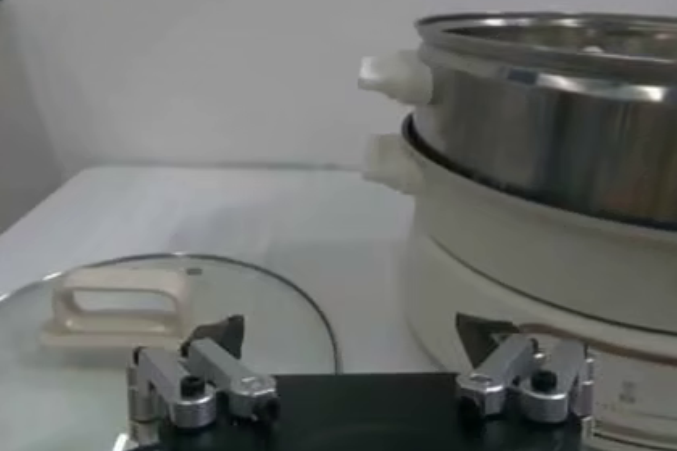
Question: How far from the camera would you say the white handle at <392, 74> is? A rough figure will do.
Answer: 13 in

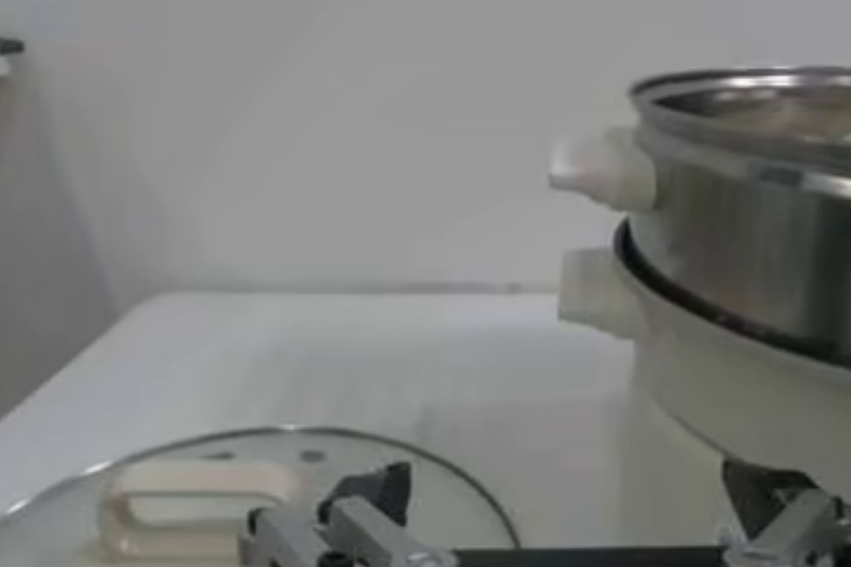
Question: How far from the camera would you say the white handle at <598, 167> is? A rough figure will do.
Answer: 13 in

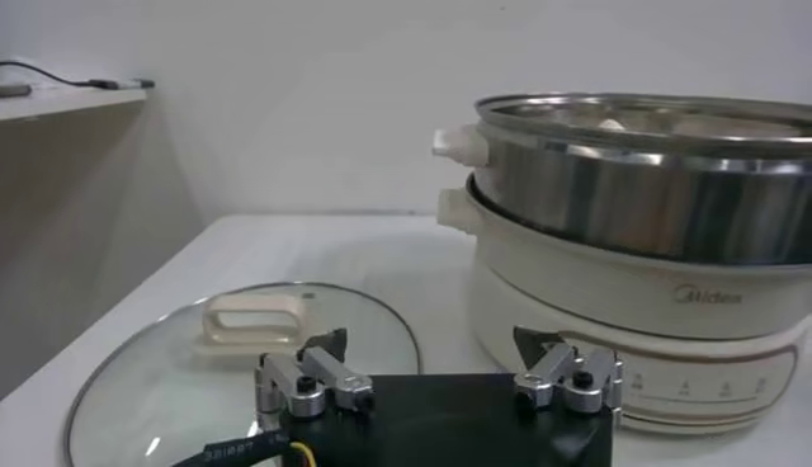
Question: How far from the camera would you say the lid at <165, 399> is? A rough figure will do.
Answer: 13 in

